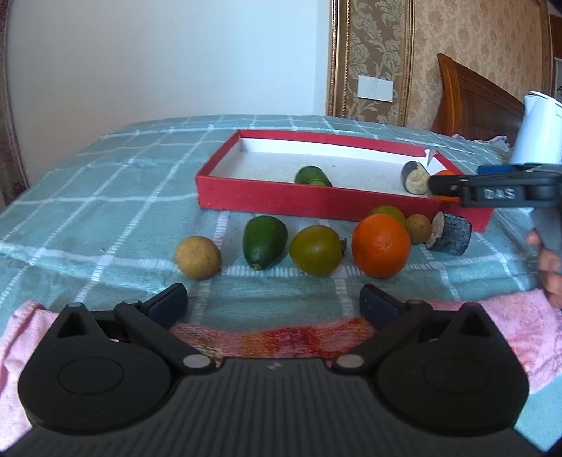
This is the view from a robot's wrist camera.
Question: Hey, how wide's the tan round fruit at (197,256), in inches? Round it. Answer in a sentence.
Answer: The width of the tan round fruit at (197,256) is 1 in.

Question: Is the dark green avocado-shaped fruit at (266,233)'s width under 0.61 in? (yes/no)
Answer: no

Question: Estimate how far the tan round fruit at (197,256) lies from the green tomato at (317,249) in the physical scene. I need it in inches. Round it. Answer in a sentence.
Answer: Going straight from the green tomato at (317,249) to the tan round fruit at (197,256) covers 3 in.

